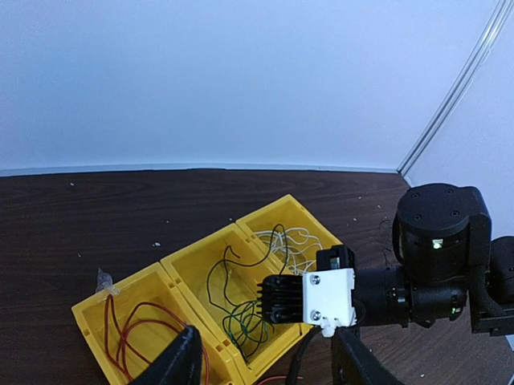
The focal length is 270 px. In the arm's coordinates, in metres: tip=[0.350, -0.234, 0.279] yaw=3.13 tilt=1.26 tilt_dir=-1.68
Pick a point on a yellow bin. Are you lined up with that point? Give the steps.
Yellow bin: pixel (150, 284)
Spot straight below the gripper: below the picture
Offset right in the picture ≈ -0.082 m
Offset up in the picture ≈ 0.115 m
Picture right, in the arm's axes = (cos(yaw), sin(yaw)) = (cos(3.13), sin(3.13)) = (-1.000, 0.012)
Picture up, in the arm's axes = (-sin(yaw), cos(yaw)) = (-0.012, -1.000)
Move = offset right × picture right + offset up × picture up = -0.082 × (-1.000, 0.012) + 0.115 × (-0.012, -1.000) = (0.081, -0.116) m
Goal = tip + move = (0.350, -0.234) + (0.081, -0.116) = (0.431, -0.350) m
Distance to move = √(0.081² + (-0.116)²) = 0.141 m
Lined up (within 0.02 m)? 0.141 ≥ 0.02, so no
